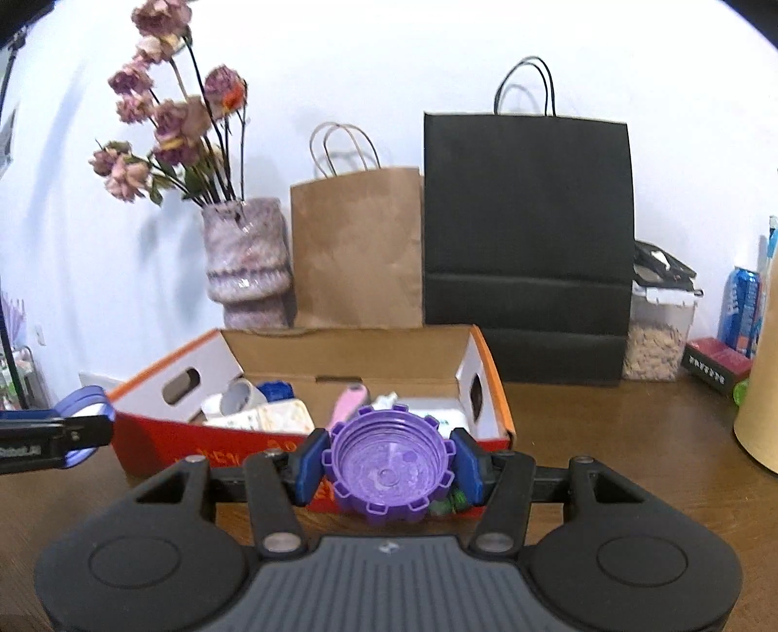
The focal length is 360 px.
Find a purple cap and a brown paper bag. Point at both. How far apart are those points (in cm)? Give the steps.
Purple cap: at (387, 464), depth ≈ 12.0 cm
Brown paper bag: at (355, 224), depth ≈ 47.4 cm
Gap in the image plane ≈ 21.7 cm
Depth gap = 47.4 − 12.0 = 35.4 cm
Distance = √(gap in the image plane² + depth gap²) = √(21.7² + 35.4²) = 41.5 cm
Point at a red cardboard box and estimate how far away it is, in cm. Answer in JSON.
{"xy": [158, 430], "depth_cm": 22.7}
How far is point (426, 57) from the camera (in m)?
0.414
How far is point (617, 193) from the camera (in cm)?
32.7
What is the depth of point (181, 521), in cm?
5.5
